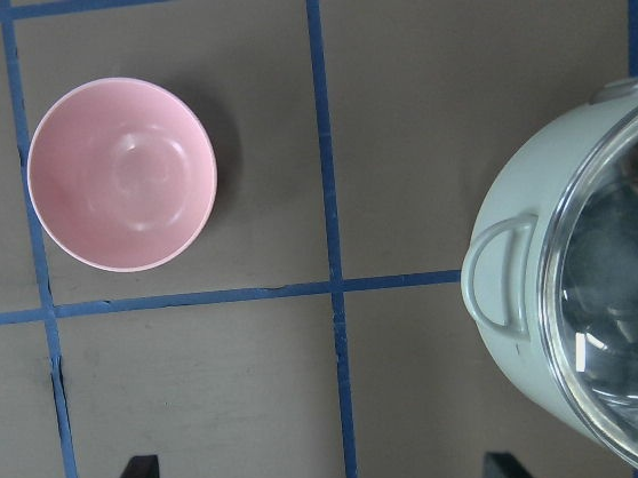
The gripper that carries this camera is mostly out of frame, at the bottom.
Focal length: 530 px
Quick one: fingertip distance to the pot at 507,263?
Options: 0.218 m | 0.432 m
Answer: 0.218 m
